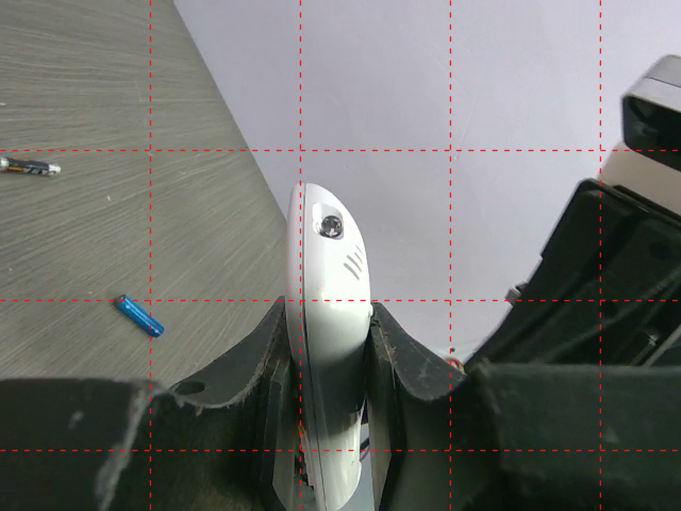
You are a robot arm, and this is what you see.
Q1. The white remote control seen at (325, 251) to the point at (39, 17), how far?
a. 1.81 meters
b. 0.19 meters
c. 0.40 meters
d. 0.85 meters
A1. c

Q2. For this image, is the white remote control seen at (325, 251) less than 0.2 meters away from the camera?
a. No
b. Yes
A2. b

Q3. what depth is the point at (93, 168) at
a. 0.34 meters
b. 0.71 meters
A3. a

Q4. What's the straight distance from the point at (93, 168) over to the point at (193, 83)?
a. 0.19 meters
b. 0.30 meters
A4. b

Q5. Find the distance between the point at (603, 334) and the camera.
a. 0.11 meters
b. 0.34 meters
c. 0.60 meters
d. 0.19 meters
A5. d

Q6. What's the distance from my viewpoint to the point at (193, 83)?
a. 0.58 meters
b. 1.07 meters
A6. a

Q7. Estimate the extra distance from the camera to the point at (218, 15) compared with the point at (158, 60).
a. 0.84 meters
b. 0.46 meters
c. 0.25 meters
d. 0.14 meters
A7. d

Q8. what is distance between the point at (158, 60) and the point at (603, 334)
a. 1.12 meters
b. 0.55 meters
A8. b

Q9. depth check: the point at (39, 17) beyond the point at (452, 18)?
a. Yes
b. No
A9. b

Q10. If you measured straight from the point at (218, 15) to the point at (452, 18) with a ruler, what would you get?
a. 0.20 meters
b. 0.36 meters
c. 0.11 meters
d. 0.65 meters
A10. b

